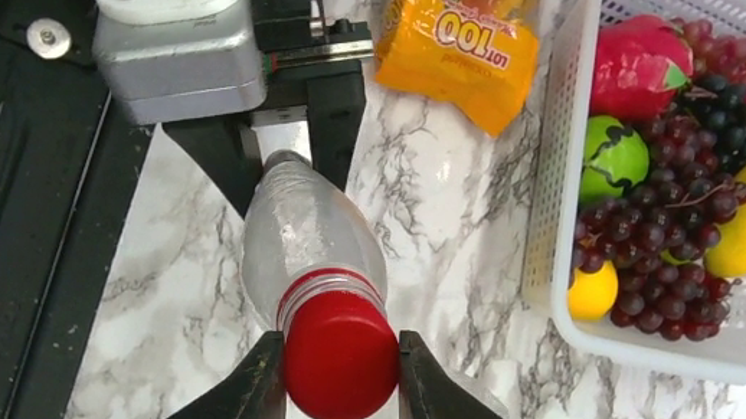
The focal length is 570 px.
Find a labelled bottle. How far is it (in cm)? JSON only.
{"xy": [311, 268], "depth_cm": 17.8}
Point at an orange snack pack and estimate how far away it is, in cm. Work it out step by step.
Location: (458, 43)
Edges: (387, 7), (536, 31)
Size in pixels = sqrt((536 - 387)^2 + (31 - 7)^2) = 151 px
Real size ≈ 12.7 cm
Depth = focal length * real size / size in pixels = 570 * 12.7 / 151 = 47.9 cm
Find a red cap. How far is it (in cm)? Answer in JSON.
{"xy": [343, 347], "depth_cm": 14.1}
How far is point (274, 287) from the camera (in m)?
0.189
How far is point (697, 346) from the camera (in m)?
0.514
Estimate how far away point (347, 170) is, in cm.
24.9
